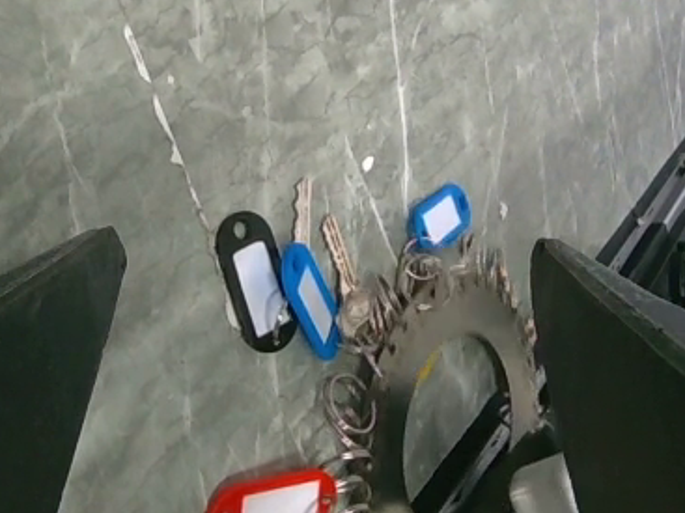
[request] Taking image rows numbered from the bottom, is the row of the blue tag at (312,303) minus the row of the red key at (271,512) negative or positive?
[reply] positive
[request] A scanner reads this picture one horizontal line at a time, beginning with the top line. Which of the blue tag at (312,303) or the red key at (271,512) does it reach first?
[reply] the blue tag
